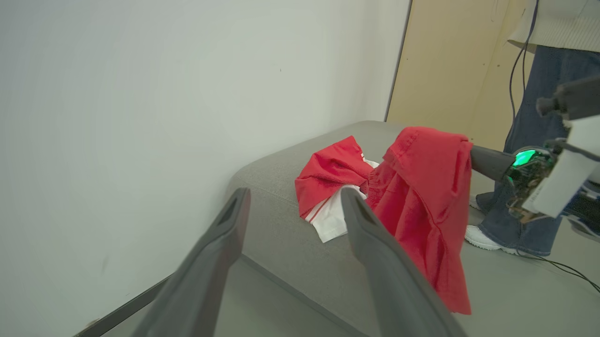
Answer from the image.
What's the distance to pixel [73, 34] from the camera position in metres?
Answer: 0.321 m
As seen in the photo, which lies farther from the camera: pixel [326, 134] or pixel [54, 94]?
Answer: Pixel [326, 134]
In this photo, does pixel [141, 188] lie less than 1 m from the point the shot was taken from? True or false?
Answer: True
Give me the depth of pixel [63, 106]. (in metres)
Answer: 0.340 m
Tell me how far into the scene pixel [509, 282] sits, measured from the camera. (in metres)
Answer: 0.697 m
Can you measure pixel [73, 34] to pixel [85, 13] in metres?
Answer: 0.038 m
